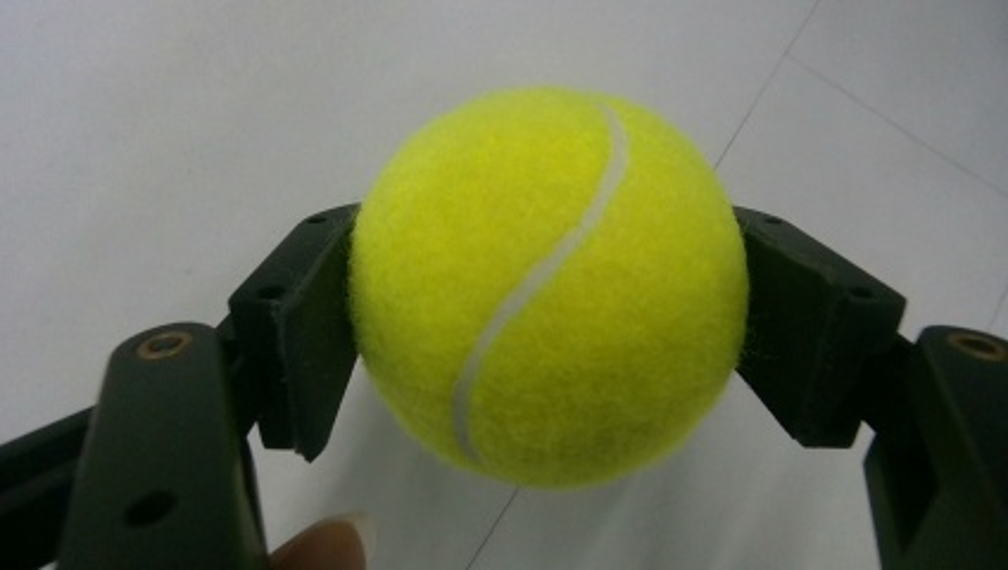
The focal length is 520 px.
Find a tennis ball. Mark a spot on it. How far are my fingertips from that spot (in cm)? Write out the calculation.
Where the fingertips would meet: pixel (526, 263), depth ≈ 10.8 cm
Tennis ball: pixel (550, 283), depth ≈ 7.3 cm
Ahead = object depth − fingertip depth = 7.3 − 10.8 = -3.5 cm
Right of the fingertips ≈ 0.2 cm
Down from the fingertips ≈ 0.4 cm
Total distance = √(ahead² + right² + down²) = √((-3.5)² + 0.2² + 0.4²) = 3.5 cm
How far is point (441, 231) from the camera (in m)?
0.08
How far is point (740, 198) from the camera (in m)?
0.15
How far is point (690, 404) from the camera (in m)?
0.08
